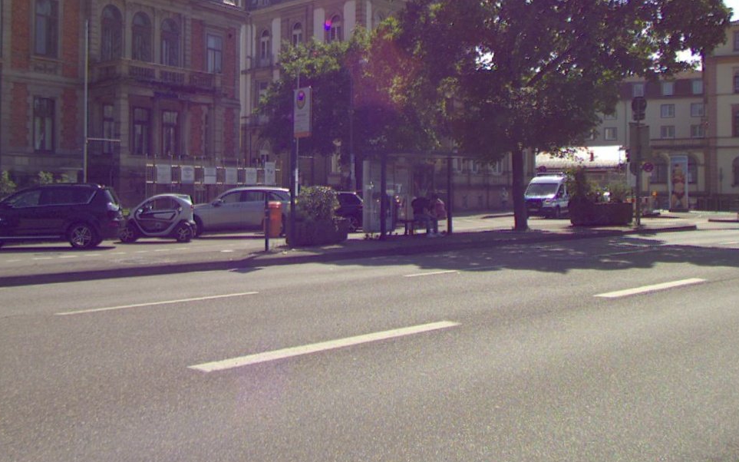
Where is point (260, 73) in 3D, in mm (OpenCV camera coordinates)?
(-8740, -12162, 59906)

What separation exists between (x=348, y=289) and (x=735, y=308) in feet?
15.1

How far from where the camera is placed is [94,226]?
19.2 m

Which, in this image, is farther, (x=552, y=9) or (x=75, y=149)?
(x=75, y=149)

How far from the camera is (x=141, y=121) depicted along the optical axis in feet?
114

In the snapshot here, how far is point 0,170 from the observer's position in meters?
29.1

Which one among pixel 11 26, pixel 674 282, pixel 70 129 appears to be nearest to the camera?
pixel 674 282

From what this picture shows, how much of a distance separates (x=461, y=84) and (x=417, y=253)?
9460 millimetres

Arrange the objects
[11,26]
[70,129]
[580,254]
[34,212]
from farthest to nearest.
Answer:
[70,129]
[11,26]
[34,212]
[580,254]

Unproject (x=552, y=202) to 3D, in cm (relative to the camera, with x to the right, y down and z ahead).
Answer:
(987, -159, 4370)

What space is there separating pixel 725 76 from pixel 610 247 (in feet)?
199

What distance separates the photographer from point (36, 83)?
30324 millimetres

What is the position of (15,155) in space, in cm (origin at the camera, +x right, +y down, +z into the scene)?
(-1456, -294, 2971)

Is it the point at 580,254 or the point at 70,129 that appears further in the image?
the point at 70,129

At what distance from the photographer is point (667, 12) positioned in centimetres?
2162

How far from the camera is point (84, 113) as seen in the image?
26.7m

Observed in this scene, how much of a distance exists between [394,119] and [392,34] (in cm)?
1985

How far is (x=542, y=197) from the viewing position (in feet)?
144

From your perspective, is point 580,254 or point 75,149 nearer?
point 580,254

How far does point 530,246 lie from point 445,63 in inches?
398

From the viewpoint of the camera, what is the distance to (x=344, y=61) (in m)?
42.4

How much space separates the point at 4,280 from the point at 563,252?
39.2 feet

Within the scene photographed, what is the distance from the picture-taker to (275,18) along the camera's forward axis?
58947 millimetres
